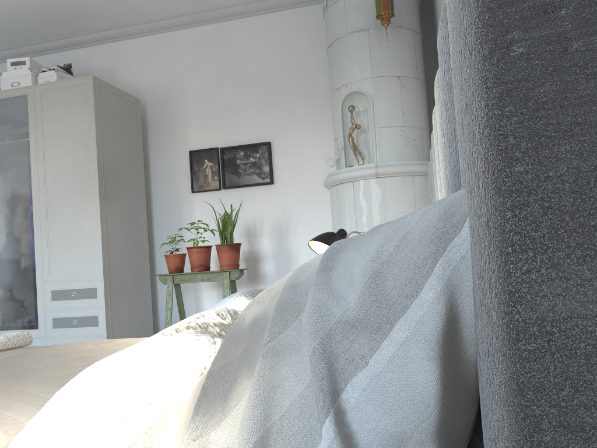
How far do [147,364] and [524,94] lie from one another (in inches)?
22.4

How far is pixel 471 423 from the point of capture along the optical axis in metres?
0.41

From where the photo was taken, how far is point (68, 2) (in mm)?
3817

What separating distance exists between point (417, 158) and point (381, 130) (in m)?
0.28

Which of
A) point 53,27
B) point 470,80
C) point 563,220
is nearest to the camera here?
point 563,220

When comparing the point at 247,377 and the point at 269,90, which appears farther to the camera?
the point at 269,90

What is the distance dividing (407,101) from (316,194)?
42.3 inches

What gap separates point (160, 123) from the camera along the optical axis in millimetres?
4252

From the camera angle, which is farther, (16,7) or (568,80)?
(16,7)

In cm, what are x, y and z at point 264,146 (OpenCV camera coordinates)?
(-26, -68, 402)

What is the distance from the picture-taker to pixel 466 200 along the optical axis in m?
0.35

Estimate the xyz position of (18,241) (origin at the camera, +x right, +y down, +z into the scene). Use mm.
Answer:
(-3065, 91, 5656)

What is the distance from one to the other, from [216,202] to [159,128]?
798 mm

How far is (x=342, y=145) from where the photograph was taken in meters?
3.24

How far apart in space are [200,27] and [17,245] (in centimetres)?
324

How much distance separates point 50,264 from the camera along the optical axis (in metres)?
3.60

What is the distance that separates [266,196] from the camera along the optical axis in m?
4.02

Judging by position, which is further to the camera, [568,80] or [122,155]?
[122,155]

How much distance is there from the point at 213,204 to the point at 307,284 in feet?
12.2

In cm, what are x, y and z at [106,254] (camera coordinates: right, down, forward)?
(-132, 15, 356)

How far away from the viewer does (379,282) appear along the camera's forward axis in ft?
1.27

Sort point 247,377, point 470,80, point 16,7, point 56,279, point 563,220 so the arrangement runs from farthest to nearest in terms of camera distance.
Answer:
point 16,7 → point 56,279 → point 247,377 → point 470,80 → point 563,220

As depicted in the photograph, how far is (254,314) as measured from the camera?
508 millimetres
